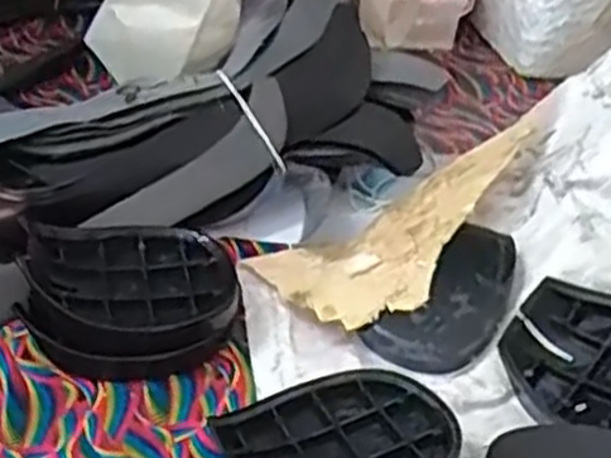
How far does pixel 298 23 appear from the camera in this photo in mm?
675

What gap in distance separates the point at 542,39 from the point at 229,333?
45.1cm

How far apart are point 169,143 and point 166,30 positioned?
158 millimetres

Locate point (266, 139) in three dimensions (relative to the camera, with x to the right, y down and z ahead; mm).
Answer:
(-29, -61, 627)

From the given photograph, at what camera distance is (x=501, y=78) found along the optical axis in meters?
0.85

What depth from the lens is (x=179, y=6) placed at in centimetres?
71.1

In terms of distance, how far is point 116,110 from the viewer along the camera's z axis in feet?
1.97

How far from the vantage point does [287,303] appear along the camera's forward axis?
21.74 inches

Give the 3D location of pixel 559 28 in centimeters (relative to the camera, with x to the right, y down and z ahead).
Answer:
(21.8, -17.2, 82.8)

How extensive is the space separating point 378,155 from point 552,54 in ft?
0.87

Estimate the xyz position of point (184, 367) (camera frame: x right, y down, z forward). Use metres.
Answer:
(-0.072, 0.083, 0.513)

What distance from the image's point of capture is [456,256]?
560 millimetres

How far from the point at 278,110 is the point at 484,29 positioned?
0.34 metres

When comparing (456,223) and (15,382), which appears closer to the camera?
(15,382)

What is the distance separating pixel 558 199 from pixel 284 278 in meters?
0.18

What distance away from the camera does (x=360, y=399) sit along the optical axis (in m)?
0.49

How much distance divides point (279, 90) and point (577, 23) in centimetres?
32.4

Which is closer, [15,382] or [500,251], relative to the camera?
[15,382]

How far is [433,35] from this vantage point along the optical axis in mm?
894

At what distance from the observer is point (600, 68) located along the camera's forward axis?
0.65 meters
